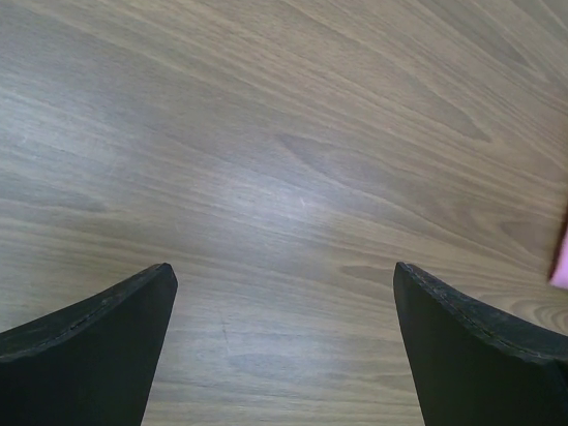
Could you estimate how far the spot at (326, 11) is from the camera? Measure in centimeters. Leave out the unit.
25.8

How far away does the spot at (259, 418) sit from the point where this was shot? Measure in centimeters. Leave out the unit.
24.4

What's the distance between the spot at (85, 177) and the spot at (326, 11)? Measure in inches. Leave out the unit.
6.9

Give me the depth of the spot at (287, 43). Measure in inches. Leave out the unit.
9.7

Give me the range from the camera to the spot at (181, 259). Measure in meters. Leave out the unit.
0.222

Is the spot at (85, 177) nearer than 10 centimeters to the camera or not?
no

